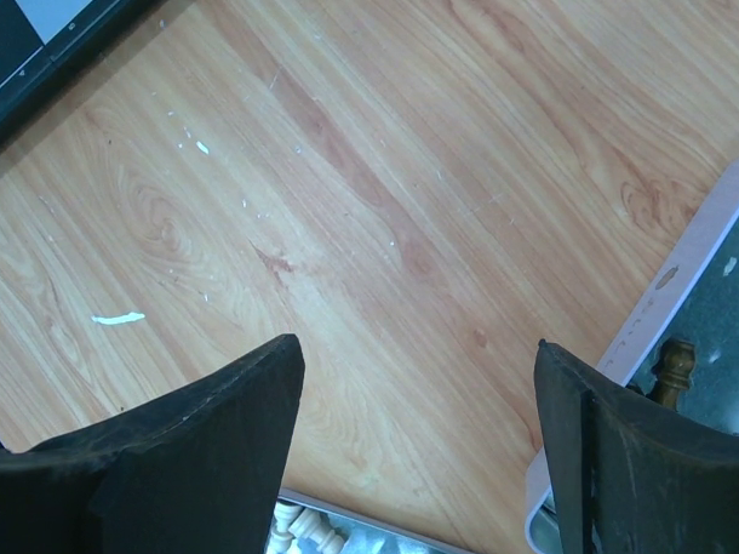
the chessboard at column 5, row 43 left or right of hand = Left.
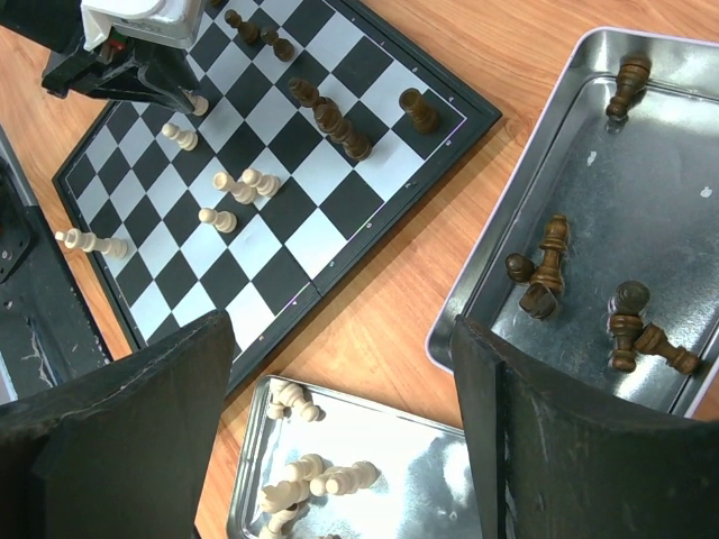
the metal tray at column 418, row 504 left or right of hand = Right.
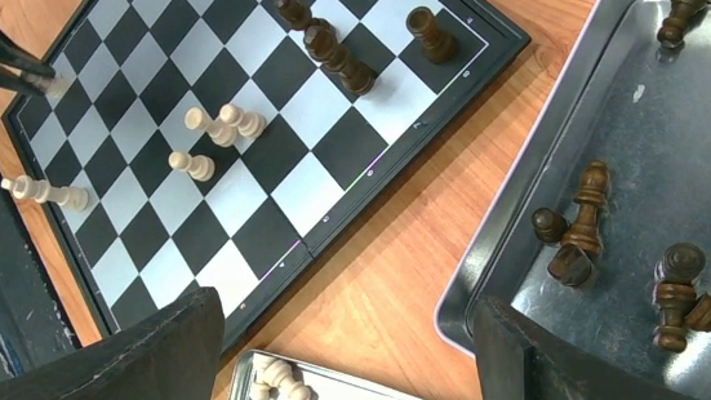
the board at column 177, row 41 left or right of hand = Left.
